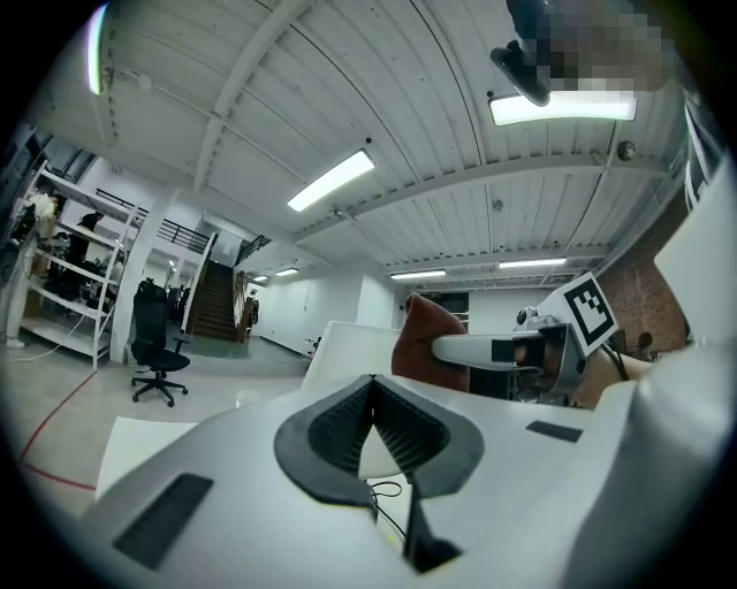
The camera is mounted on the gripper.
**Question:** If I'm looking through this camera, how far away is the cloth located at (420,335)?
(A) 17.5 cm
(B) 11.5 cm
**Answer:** (A) 17.5 cm

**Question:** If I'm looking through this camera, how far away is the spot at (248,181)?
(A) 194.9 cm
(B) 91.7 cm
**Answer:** (A) 194.9 cm

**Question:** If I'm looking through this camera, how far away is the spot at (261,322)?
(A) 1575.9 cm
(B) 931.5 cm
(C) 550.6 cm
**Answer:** (C) 550.6 cm

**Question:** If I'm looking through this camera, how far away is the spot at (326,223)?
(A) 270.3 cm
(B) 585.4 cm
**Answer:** (A) 270.3 cm

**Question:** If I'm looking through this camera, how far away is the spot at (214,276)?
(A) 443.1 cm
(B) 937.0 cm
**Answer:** (A) 443.1 cm

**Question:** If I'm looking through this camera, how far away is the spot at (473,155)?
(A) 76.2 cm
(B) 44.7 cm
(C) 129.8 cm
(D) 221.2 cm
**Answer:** (C) 129.8 cm

